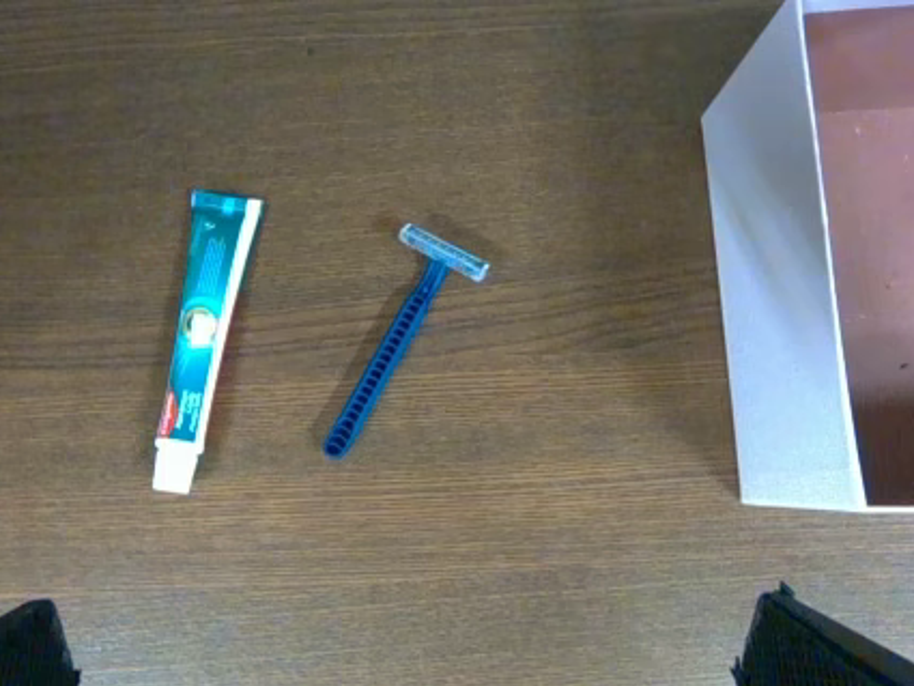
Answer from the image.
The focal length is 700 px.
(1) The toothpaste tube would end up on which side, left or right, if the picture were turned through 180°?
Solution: right
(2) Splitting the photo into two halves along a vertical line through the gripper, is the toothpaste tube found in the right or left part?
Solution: left
